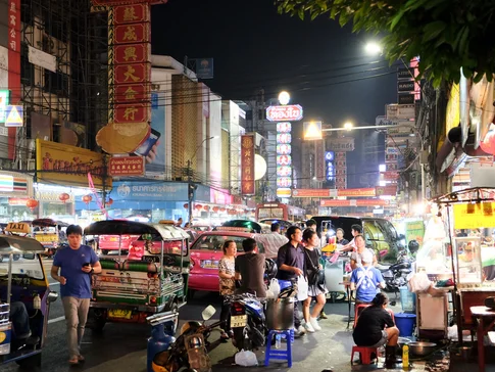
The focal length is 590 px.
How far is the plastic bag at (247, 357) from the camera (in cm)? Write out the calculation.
Edges: (234, 358), (257, 358)
True size ≈ 32.9 cm
Apparent size = 257 - 234 = 23 px
Depth = focal length * true size / apparent size = 590 * 32.9 / 23 = 844.0 cm
